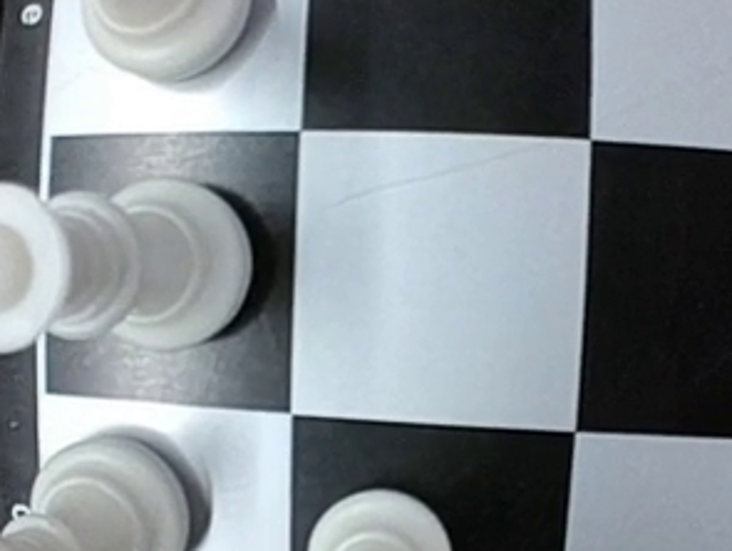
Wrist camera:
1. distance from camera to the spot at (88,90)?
10 cm.
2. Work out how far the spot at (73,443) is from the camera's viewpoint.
The depth is 10 cm.
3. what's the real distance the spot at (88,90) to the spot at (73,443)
It comes to 4 cm.
